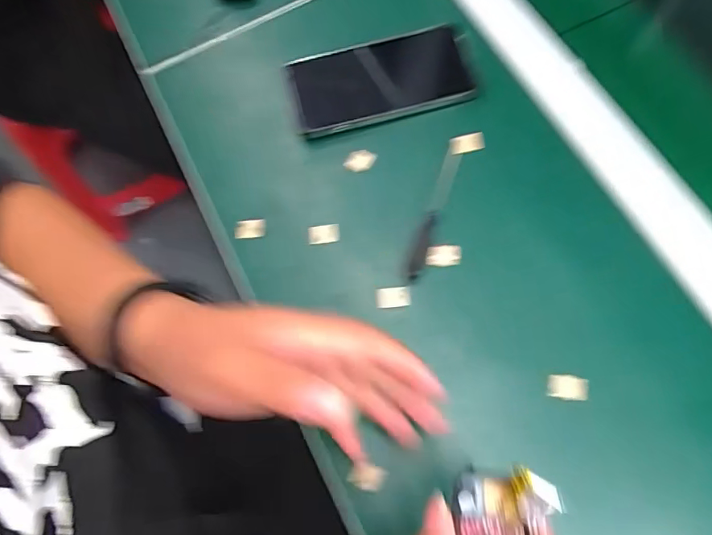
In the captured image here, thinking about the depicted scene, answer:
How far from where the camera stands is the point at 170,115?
46.4 cm

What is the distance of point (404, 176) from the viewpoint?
0.423 m

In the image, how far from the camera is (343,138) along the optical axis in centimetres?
44.1

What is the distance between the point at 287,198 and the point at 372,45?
0.537ft

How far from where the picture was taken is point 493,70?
443mm

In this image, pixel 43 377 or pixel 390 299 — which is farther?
pixel 390 299

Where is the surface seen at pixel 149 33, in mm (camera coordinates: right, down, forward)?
(-206, -233, 507)

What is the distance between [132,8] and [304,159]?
25.4 centimetres

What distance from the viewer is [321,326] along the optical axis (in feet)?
0.904

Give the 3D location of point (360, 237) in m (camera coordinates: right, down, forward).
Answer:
(0.003, -0.024, 0.410)

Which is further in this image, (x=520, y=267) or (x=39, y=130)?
(x=39, y=130)

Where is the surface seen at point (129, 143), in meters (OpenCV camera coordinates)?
(-0.376, -0.205, 0.846)

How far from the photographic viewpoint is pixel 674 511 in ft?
1.244

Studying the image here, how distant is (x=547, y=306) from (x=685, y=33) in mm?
688

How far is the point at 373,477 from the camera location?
1.154 feet

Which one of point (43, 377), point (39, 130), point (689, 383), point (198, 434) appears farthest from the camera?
point (39, 130)

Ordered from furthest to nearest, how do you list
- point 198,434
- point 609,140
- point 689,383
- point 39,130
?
point 39,130 → point 198,434 → point 609,140 → point 689,383

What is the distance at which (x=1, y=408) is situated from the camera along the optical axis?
0.836 feet

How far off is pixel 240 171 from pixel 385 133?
131 mm

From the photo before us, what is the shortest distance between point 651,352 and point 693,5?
0.679 m

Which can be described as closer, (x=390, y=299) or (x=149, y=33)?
(x=390, y=299)

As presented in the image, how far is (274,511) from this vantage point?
451mm

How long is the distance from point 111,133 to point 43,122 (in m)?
0.102
